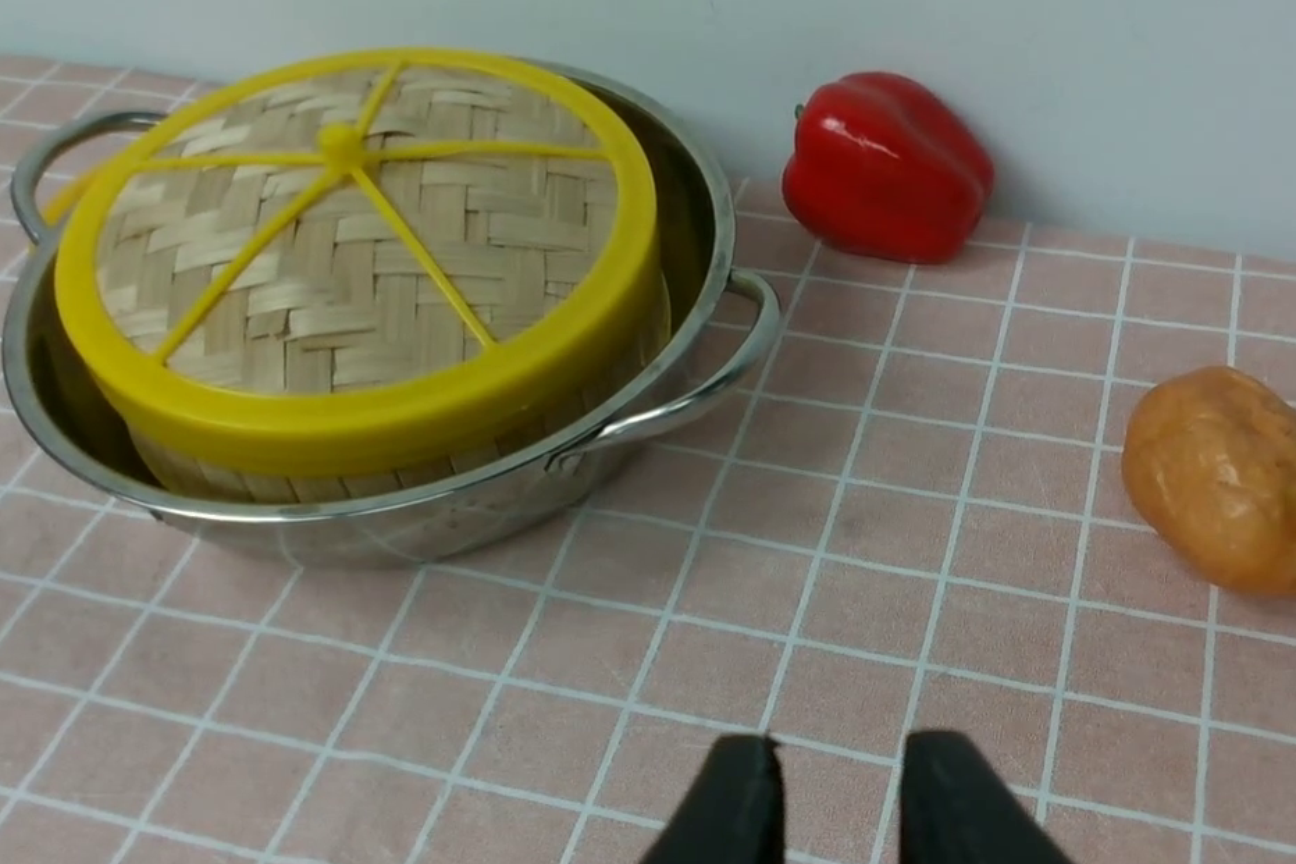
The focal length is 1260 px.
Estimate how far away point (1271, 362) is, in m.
0.536
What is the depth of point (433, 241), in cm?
45.9
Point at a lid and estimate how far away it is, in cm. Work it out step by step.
Pixel: (359, 265)
Endpoints: (59, 304), (655, 219)
Size in the image = √((655 - 59)² + (304 - 219)²) = 602 px
Physical size ≈ 21.7 cm
Depth = focal length × physical size / size in the image = 1260 × 21.7 / 602 = 45.4 cm
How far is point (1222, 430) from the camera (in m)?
0.431
